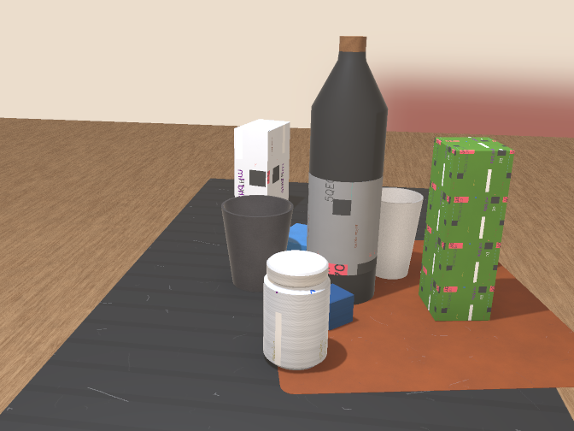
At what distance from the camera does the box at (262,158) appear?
It's roughly 0.923 m from the lens.
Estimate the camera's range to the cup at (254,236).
The cup at (254,236) sits about 0.713 m away.
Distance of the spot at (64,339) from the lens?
Somewhere near 1.837 m.
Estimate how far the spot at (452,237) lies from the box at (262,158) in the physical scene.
Estimated: 0.365 m.
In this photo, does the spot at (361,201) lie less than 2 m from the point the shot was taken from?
Yes
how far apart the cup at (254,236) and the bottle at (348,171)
It comes to 0.139 m.
